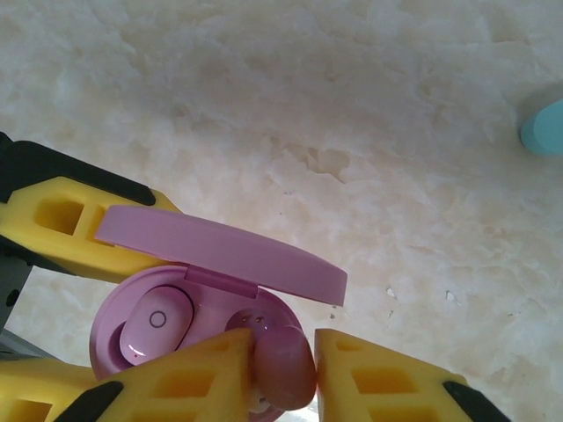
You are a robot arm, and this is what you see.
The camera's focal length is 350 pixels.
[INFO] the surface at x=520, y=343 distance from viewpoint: 29.4 cm.
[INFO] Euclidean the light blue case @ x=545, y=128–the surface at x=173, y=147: 32.1 cm.
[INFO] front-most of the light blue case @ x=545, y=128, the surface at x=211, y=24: The light blue case @ x=545, y=128.
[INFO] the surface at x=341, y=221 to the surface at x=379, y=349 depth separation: 23.5 cm.
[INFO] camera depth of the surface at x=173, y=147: 32.7 cm.
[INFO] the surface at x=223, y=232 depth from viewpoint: 6.8 cm.
